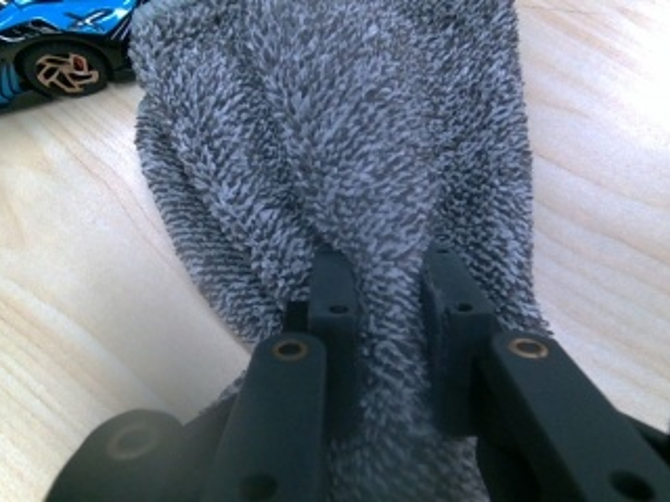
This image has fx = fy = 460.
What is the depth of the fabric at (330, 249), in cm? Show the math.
Actual size ≈ 7.5 cm
Endpoints: (183, 263), (529, 231)
Size in pixels = √((529 − 183)² + (263 − 231)²) = 347 px
Depth = focal length × actual size ÷ size in pixels = 460 × 7.5 ÷ 347 = 9.9 cm
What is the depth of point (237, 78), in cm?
9.4
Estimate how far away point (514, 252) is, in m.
0.09
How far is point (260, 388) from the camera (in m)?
0.06
